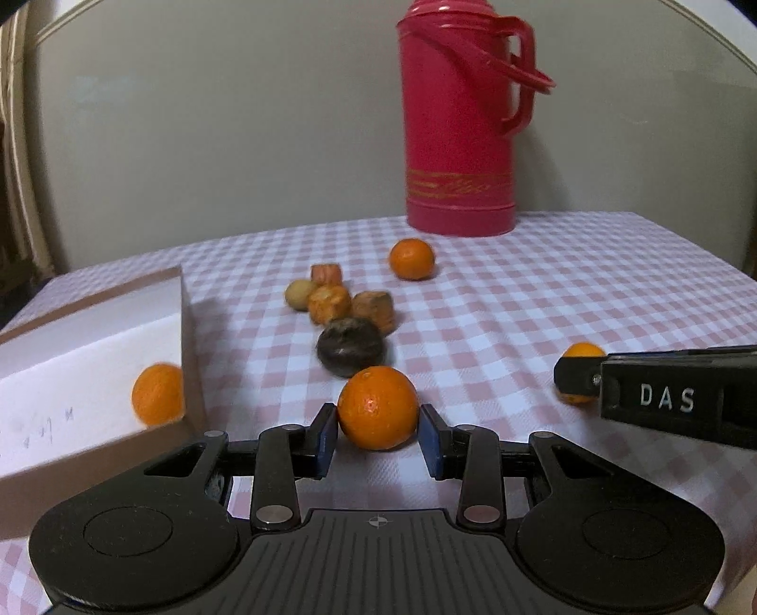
(1) How wide should I open the fingers to get around the orange at (377, 408)? (in meters) Format: JSON
Solution: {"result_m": 0.03}
(2) How far from the camera would you say the orange at (377, 408) is? (in meters) Format: JSON
Solution: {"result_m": 0.14}
(3) Which object, the dark round fruit at (350, 344) or the red thermos jug at (461, 71), has more distance to the camera? Format: JSON
Solution: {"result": "red thermos jug"}
